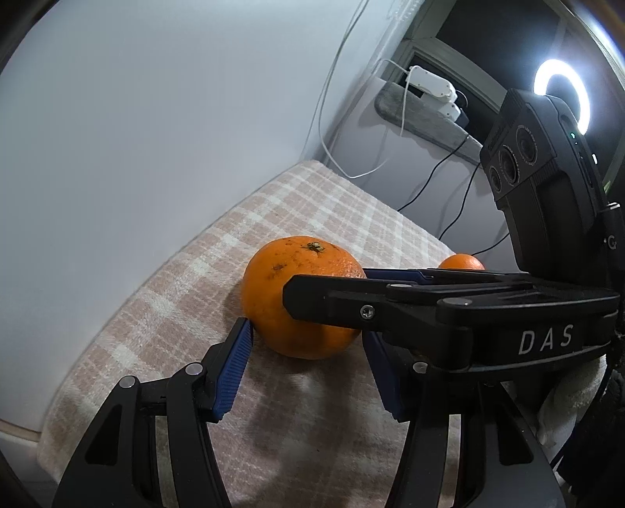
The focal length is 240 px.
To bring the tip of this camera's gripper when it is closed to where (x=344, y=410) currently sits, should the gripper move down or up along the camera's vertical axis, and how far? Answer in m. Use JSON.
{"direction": "down", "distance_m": 0.056}

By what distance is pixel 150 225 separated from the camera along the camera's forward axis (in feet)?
0.372

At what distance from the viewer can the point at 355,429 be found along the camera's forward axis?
115 millimetres

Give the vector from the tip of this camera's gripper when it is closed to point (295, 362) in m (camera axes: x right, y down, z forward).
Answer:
(-0.007, 0.027, 0.005)

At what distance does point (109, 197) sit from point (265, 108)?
0.448 feet

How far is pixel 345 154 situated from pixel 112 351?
54.4 cm

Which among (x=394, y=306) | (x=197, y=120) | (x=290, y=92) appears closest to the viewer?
(x=394, y=306)

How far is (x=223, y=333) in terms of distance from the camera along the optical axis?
0.424 feet

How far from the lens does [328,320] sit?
8.5cm

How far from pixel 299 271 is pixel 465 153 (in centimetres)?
50.9

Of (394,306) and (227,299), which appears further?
(227,299)

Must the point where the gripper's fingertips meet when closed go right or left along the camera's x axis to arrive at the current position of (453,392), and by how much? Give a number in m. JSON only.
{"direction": "right", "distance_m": 0.048}

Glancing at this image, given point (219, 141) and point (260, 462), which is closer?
point (260, 462)

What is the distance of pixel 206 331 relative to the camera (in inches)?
4.93

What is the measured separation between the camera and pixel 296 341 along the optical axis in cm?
10.9

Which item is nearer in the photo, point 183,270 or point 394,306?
point 394,306

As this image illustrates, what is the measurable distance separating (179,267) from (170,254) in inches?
0.49

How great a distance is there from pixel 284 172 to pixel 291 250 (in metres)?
0.213

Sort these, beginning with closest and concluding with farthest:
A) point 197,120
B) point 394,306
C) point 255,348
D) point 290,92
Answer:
point 394,306
point 197,120
point 255,348
point 290,92

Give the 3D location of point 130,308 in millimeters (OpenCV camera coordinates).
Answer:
(-105, 29, 112)

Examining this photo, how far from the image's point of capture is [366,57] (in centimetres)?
32.2

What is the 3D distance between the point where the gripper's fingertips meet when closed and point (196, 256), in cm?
9.1

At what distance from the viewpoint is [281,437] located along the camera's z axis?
0.099m

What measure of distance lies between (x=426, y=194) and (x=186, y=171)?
522 millimetres

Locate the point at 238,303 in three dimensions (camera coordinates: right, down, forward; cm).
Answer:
(-4.4, 2.8, 14.8)

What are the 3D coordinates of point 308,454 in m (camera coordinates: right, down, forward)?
(0.000, 0.103, 0.096)

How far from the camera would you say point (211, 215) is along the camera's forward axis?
182mm
